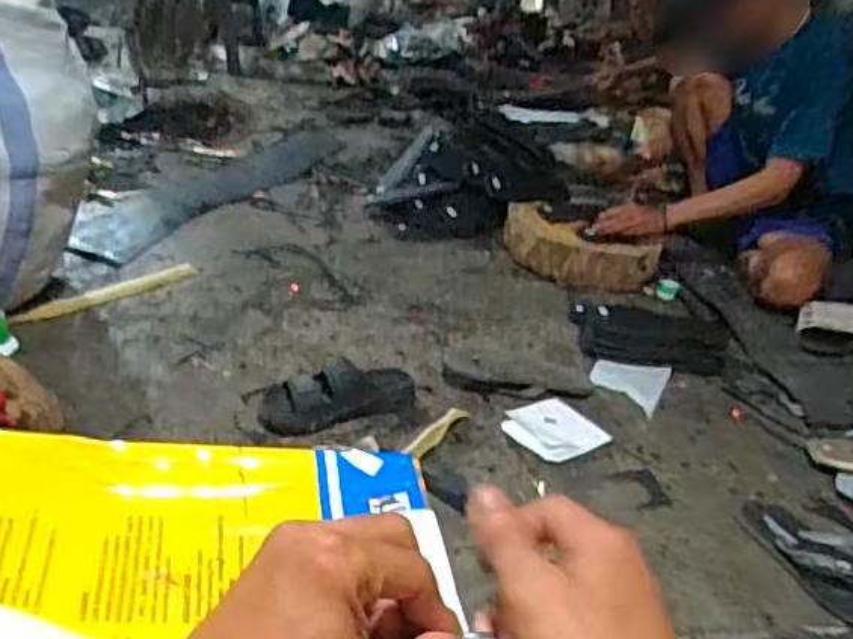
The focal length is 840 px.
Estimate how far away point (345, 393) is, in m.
1.327
